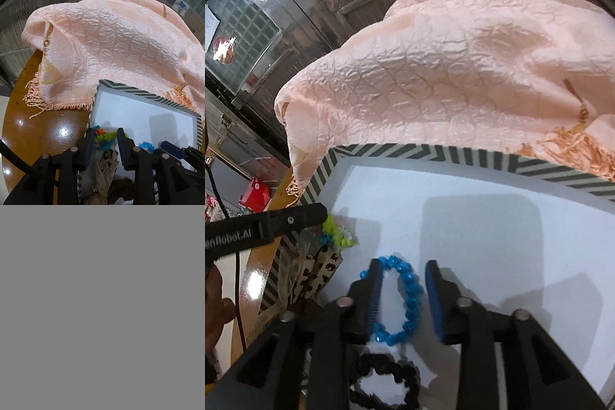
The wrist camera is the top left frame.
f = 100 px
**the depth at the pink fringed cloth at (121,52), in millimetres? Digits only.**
162

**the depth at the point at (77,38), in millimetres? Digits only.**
148

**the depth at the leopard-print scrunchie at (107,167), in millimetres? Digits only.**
104

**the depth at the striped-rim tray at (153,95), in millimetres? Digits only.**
159

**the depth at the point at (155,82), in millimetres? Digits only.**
222

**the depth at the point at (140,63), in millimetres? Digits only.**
186

